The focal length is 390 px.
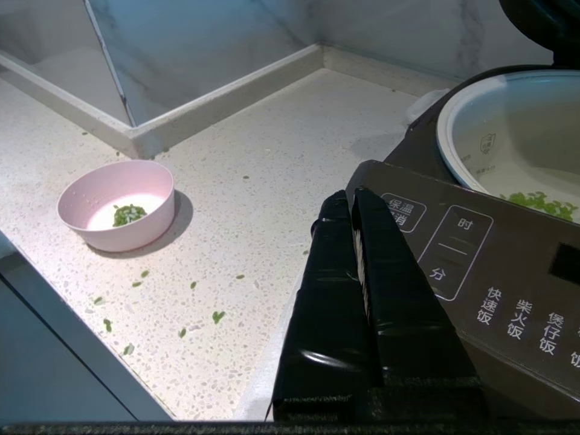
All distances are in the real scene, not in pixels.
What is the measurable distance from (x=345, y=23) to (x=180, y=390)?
0.653 m

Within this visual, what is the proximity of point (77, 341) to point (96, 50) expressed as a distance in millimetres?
436

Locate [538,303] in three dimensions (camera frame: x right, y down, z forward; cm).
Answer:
(8.9, 3.1, 13.1)

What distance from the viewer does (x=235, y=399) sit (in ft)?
1.018

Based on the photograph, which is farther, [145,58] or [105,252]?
[145,58]

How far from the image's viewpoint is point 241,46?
62.1 cm

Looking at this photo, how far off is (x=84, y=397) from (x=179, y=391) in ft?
1.718

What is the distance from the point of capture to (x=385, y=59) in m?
0.685

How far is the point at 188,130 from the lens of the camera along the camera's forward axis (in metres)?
0.596

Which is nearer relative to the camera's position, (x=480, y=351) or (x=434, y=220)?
(x=480, y=351)

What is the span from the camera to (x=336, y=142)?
56.7cm

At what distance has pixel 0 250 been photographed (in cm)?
49.4

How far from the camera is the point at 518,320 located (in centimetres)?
12.8

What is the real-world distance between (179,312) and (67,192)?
0.196 m

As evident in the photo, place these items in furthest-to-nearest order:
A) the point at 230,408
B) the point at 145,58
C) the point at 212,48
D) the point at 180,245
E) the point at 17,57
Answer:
the point at 17,57 → the point at 212,48 → the point at 145,58 → the point at 180,245 → the point at 230,408

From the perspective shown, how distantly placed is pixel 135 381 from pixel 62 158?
0.382 metres

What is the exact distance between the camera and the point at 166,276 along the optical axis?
40.7cm

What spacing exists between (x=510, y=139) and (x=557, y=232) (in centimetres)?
23.1

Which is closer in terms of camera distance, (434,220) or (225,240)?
(434,220)

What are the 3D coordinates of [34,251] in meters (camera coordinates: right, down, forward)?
(-0.279, 0.037, 0.449)

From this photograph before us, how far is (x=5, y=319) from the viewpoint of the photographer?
555 mm

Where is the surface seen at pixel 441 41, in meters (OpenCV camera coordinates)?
(0.243, -0.281, 0.599)

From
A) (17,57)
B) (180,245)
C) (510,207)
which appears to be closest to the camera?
(510,207)
